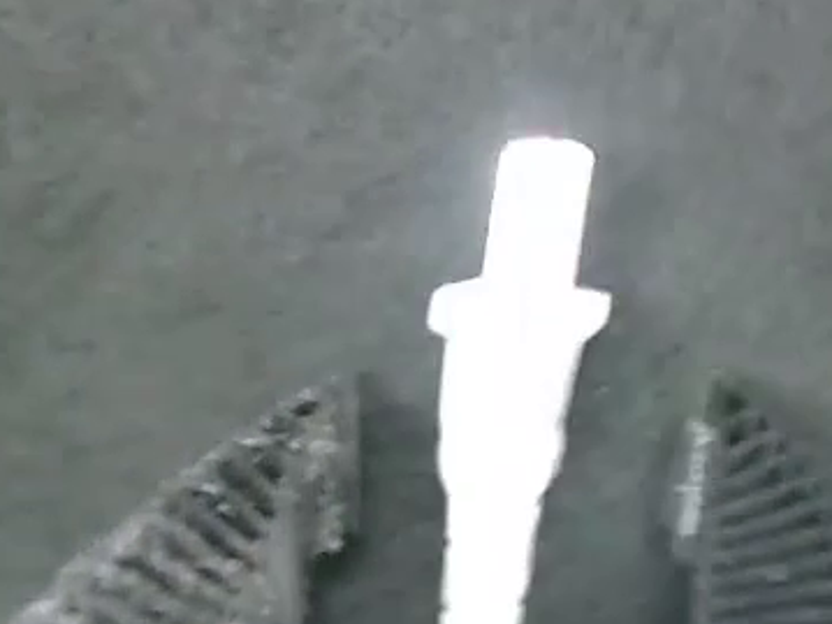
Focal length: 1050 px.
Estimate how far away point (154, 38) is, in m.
0.120
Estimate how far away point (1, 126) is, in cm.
11.9
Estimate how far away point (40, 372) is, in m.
0.119
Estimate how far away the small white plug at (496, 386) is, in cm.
12.0
